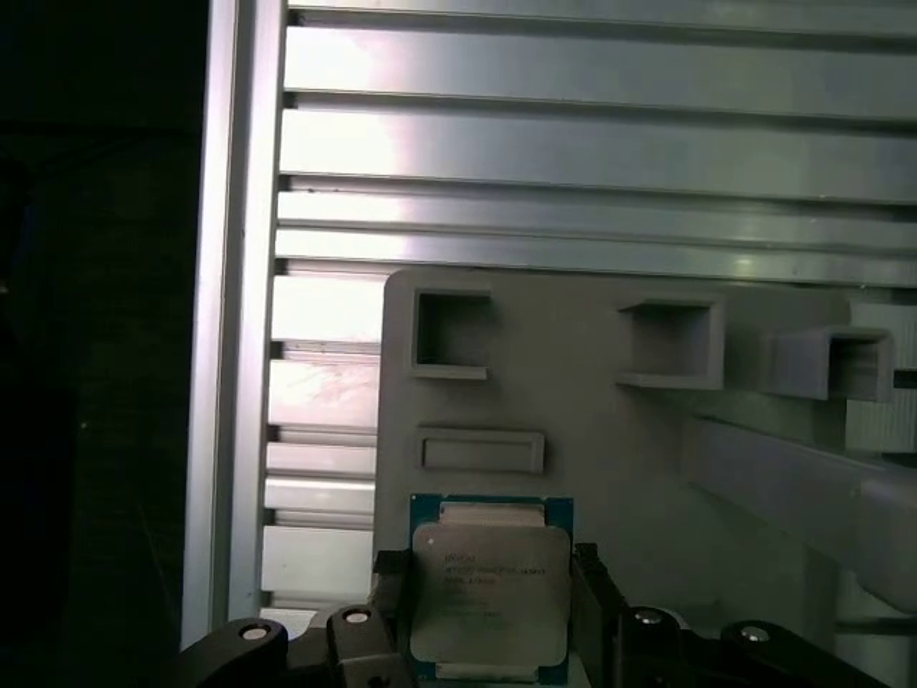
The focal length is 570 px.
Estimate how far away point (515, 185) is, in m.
0.271
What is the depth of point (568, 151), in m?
0.271
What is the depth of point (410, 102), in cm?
27.2
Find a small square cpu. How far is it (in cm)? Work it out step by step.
Location: (492, 555)
Opposite edges: (418, 587), (569, 591)
Apparent span = sqrt((569 - 418)^2 + (591 - 587)^2) = 151 px
Physical span ≈ 4.1 cm
Depth = focal length * physical span / apparent span = 570 * 4.1 / 151 = 15.5 cm
